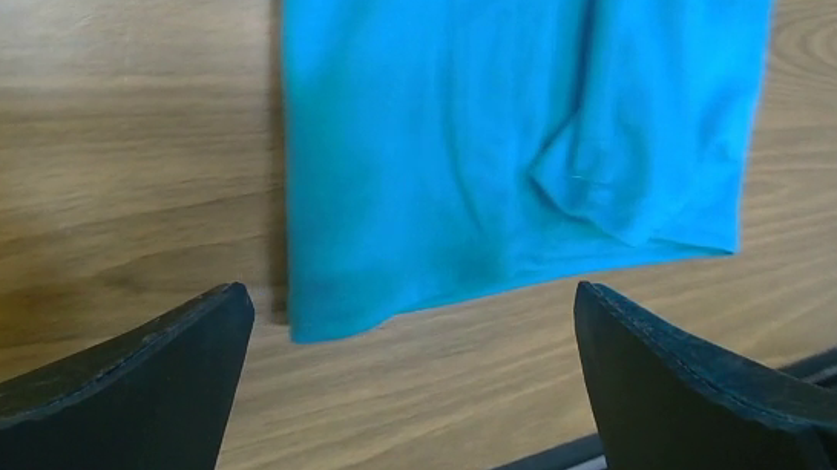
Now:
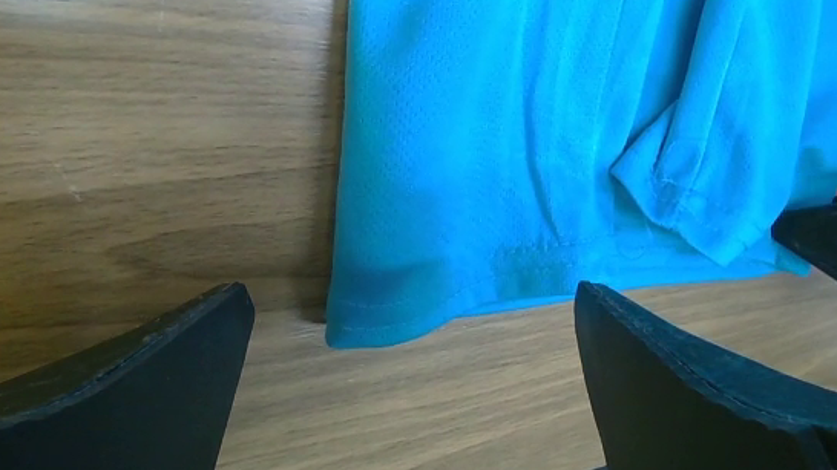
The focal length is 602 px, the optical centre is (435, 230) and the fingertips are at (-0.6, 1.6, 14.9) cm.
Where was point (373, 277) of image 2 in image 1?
[326, 280]
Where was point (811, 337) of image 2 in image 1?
[751, 311]
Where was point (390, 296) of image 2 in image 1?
[343, 295]
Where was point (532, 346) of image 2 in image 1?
[481, 335]
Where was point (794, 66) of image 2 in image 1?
[678, 70]
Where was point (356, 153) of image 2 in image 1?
[300, 176]
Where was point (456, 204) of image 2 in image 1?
[393, 212]
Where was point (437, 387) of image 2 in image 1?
[398, 376]
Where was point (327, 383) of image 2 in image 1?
[296, 378]
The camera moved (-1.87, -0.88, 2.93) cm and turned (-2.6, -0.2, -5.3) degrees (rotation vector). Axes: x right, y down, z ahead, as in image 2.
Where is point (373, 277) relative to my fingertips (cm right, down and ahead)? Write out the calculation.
Same point in image 1: (326, 280)
Lens distortion: small
Without the rotation = (326, 280) rotated by (2.6, 0.2, 5.3) degrees = (326, 242)
Disparity in x = 326 - 373 = -47 px
Pixels from centre = 326 - 435 = -109 px
Depth = (focal length * move right - pixels from centre * move ahead) / disparity = (602 * (-1.87) - (-109) * 2.93) / (-47) = (-1125.74 - (-319.37)) / (-47) = -806.37 / (-47) = 17.2 cm
Right of the camera = (x - centre x) * depth / focal length = (373 - 435) * 17.2 / 602 = -1.8 cm
Down from the camera = (y - centre y) * depth / focal length = (277 - 230) * 17.2 / 602 = 1.3 cm
From the fingertips = (right, down, depth) - fingertips = (-1.8, 1.3, 17.2) - (-0.6, 1.6, 14.9) = (-1.2, -0.3, 2.3) cm
Would the fingertips close on that exact spot? no
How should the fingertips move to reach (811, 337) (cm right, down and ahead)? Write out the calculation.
Same point in image 1: (751, 311)
Lens distortion: small
Without the rotation = (751, 311) rotated by (2.6, 0.2, 5.3) degrees = (744, 312)
Disparity in x = 744 - 811 = -67 px
Pixels from centre = 744 - 435 = 309 px
Depth = (focal length * move right - pixels from centre * move ahead) / disparity = (602 * (-1.87) - 309 * 2.93) / (-67) = (-1125.74 - 905.37) / (-67) = -2031.11 / (-67) = 30.3 cm
Right of the camera: about 19.2 cm
Down from the camera: about 5.5 cm
From the fingertips = (right, down, depth) - fingertips = (19.2, 5.5, 30.3) - (-0.6, 1.6, 14.9) = (19.8, 3.9, 15.4) cm
Would the fingertips close on that exact spot? no
